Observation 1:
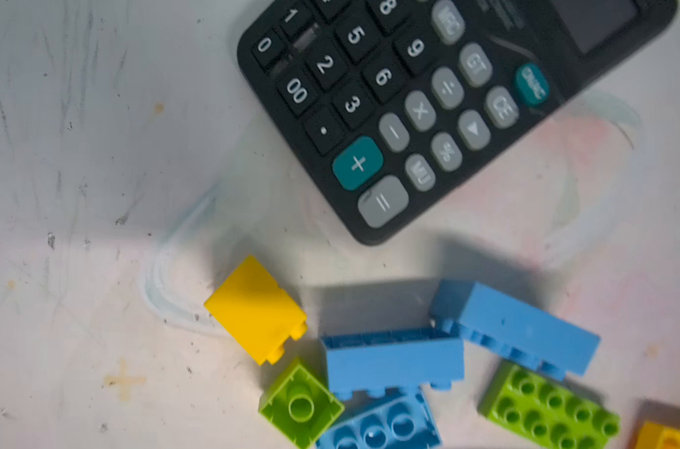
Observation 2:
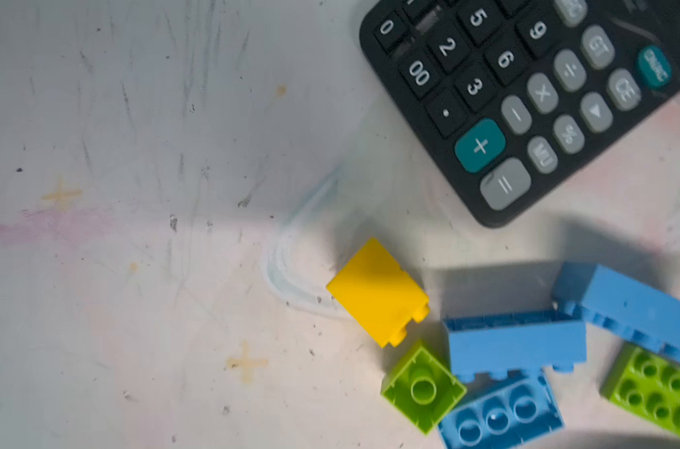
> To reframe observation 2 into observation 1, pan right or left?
right
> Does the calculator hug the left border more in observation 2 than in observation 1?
no
